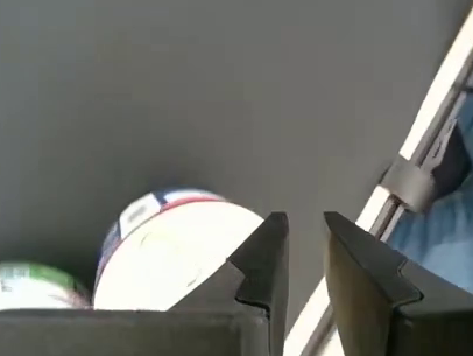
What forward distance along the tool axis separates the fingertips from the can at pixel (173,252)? About 37 mm, forward only.
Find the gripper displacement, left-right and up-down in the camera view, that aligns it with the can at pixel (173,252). Shift 48 mm to the left and 32 mm down.
